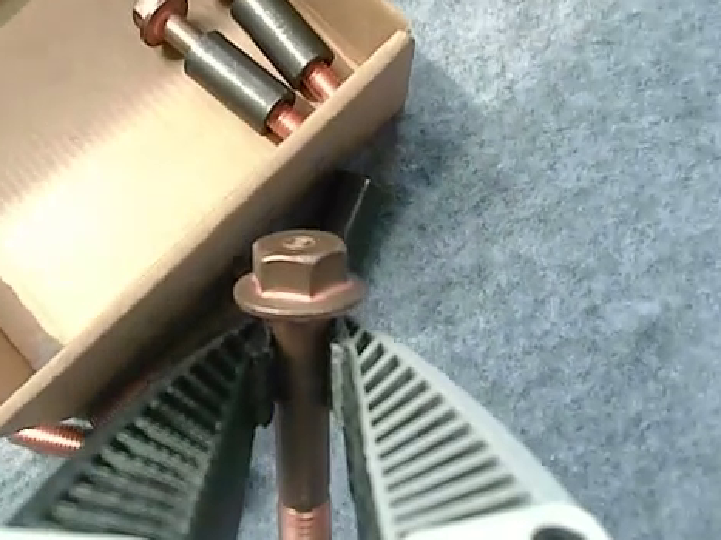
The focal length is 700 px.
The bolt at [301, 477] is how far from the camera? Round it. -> 13cm.
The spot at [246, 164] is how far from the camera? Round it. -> 23cm.
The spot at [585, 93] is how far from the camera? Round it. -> 23cm.
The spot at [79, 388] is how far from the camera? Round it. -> 20cm.
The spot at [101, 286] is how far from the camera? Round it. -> 23cm.
